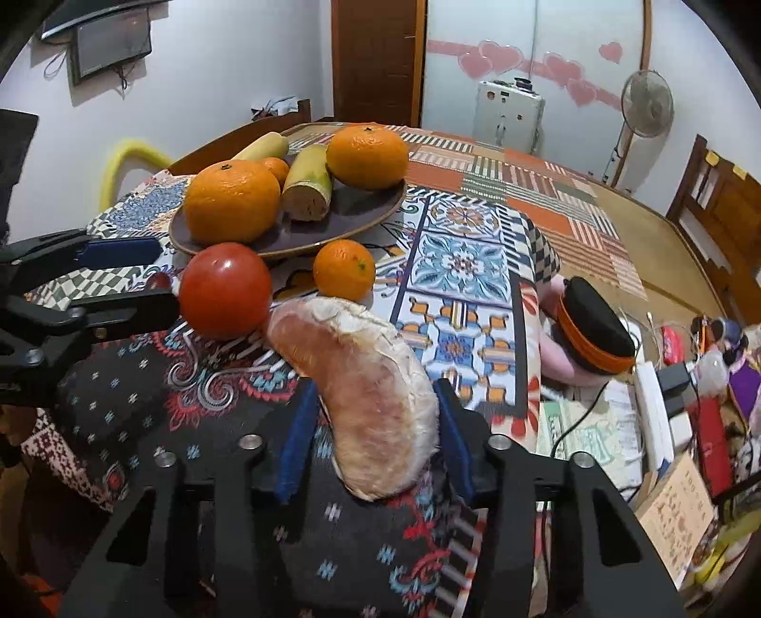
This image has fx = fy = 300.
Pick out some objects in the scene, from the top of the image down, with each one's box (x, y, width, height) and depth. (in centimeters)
1. white suitcase: [473, 78, 72, 76]; 119.7 cm
2. orange fruit: [327, 124, 82, 66]; 18.7 cm
3. orange fruit: [261, 157, 29, 33]; 21.4 cm
4. orange fruit: [183, 160, 98, 85]; 14.8 cm
5. dark round plate: [169, 180, 238, 79]; 20.9 cm
6. orange fruit: [312, 239, 63, 62]; 14.5 cm
7. red tomato: [179, 242, 93, 98]; 11.6 cm

